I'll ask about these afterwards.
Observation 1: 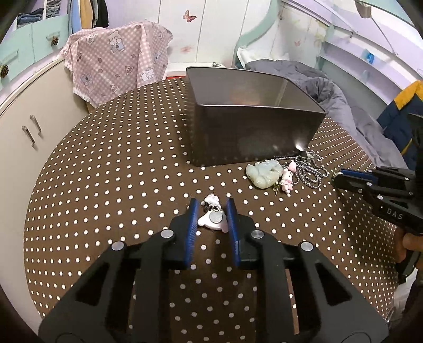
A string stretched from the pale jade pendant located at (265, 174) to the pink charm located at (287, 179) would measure 2.5 centimeters.
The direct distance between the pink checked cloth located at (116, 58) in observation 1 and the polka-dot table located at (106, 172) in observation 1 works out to 82.8 centimeters.
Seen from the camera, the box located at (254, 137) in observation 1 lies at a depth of 14.3 centimeters.
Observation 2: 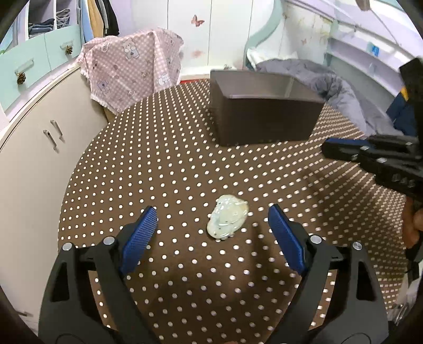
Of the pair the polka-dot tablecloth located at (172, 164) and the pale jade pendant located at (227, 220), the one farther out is the polka-dot tablecloth.
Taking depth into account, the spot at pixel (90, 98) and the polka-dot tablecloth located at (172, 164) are 95.2 centimeters apart.
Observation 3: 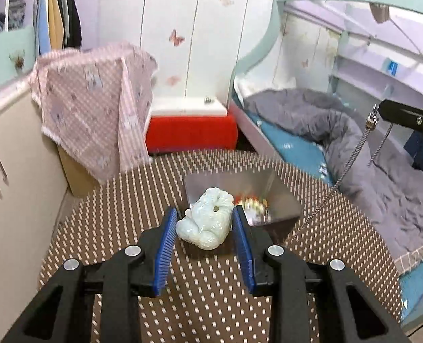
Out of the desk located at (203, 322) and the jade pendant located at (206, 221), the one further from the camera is the desk.
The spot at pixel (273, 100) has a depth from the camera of 138.8 centimeters.
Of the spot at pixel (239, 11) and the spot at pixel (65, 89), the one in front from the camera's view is the spot at pixel (65, 89).
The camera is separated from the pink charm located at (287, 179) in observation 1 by 15.0 centimeters.
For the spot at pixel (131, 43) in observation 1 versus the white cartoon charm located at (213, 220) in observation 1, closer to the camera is the white cartoon charm located at (213, 220) in observation 1.
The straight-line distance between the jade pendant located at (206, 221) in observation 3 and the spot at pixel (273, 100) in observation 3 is 145.0 centimeters.
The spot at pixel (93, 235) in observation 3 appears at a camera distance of 24.5 centimeters.
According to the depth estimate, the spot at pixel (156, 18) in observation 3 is 117.0 centimeters from the camera.
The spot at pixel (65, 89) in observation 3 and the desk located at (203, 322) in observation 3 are 100.0 centimeters apart.
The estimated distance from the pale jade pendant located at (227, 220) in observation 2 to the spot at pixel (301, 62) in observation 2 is 167.8 centimeters.
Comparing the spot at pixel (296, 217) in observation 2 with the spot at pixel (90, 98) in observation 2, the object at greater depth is the spot at pixel (90, 98) in observation 2.
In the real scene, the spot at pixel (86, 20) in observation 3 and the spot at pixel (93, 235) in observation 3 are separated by 149.9 centimeters, point to point.
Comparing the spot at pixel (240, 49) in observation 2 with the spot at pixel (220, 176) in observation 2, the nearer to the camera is the spot at pixel (220, 176) in observation 2.
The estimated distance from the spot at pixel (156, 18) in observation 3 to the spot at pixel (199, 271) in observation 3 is 158.8 centimeters.
